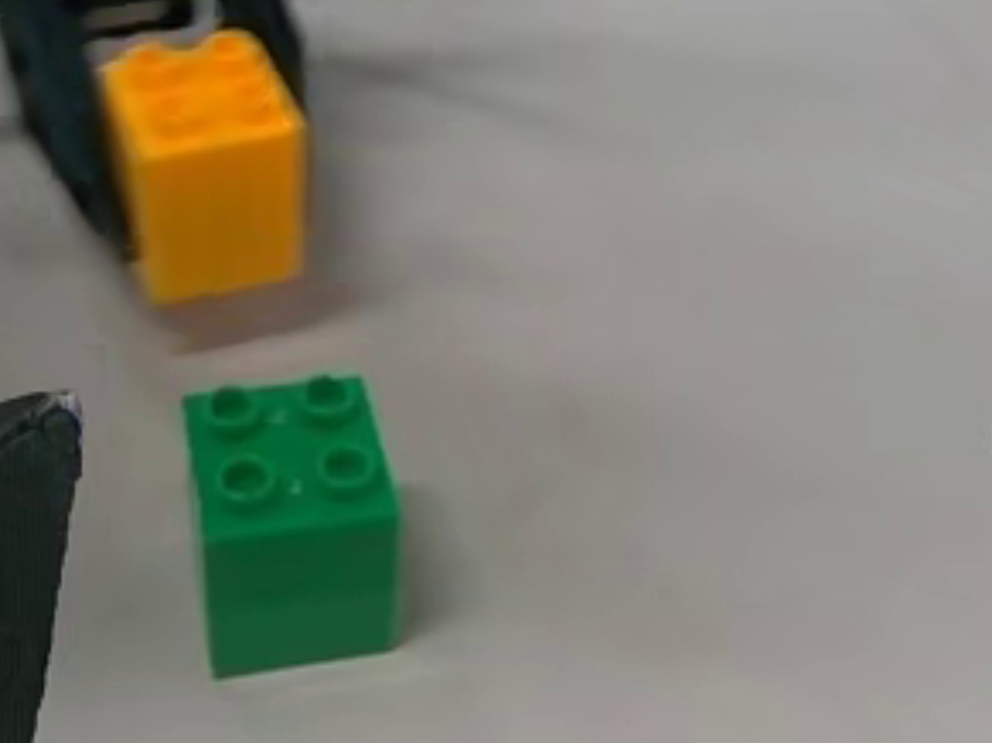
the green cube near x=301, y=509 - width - 2.8 centimetres.
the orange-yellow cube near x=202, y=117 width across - 3.5 centimetres.
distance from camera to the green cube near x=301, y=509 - 19.6 centimetres.
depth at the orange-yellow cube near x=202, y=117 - 25.4 centimetres.
